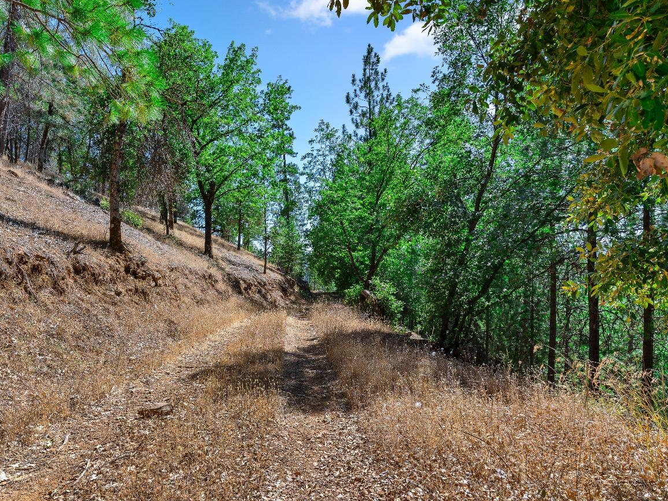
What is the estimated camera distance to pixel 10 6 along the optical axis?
24.6 ft

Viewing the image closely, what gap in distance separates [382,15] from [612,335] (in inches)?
779

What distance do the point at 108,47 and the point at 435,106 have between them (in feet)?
30.5

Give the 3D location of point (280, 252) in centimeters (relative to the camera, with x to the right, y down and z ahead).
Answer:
(-574, 19, 3701)

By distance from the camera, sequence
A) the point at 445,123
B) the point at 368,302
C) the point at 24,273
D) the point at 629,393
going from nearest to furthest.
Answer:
the point at 629,393
the point at 24,273
the point at 445,123
the point at 368,302

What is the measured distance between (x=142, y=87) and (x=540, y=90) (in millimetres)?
7068

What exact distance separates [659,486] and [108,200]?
2515 centimetres

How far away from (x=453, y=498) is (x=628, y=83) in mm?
3672

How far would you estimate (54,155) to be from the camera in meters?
41.4

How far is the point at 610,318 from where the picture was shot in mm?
13960

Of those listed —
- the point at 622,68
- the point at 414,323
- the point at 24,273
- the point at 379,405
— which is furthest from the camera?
the point at 414,323

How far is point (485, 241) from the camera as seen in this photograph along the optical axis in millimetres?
9473

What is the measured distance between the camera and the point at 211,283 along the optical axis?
1625 cm

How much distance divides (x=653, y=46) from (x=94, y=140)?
1524cm

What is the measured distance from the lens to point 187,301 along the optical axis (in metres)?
12.7

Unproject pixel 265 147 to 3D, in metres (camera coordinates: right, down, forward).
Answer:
(-4.07, -6.07, 20.35)

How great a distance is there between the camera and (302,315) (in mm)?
21118

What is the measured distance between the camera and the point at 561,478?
11.1ft

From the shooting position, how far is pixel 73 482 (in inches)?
148

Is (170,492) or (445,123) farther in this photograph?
(445,123)

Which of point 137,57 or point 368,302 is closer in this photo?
point 137,57

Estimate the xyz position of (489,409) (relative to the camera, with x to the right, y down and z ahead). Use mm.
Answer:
(2105, 2146, 4938)

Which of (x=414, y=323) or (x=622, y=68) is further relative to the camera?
(x=414, y=323)
